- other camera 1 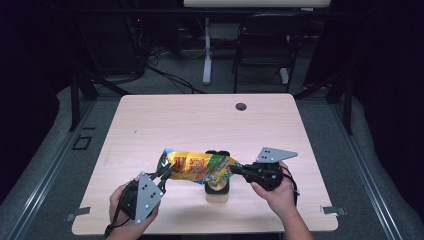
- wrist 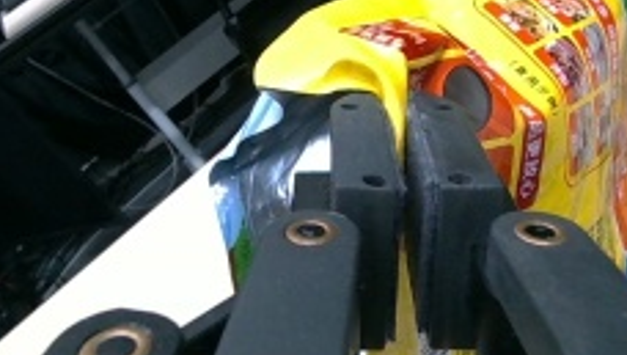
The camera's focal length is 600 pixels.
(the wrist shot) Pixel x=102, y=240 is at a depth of 188.5 centimeters.
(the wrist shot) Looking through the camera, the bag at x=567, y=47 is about 14.6 centimeters away.
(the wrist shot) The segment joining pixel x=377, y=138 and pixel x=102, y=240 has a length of 191.2 centimeters.
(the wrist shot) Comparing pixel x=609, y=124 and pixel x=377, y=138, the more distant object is pixel x=609, y=124.
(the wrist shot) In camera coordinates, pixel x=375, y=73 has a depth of 12.0 centimeters.
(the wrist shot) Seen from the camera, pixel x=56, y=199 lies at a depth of 177.5 centimeters.
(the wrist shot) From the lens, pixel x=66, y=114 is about 200.1 centimeters away.
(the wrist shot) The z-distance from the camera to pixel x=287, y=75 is 13.7 centimeters.
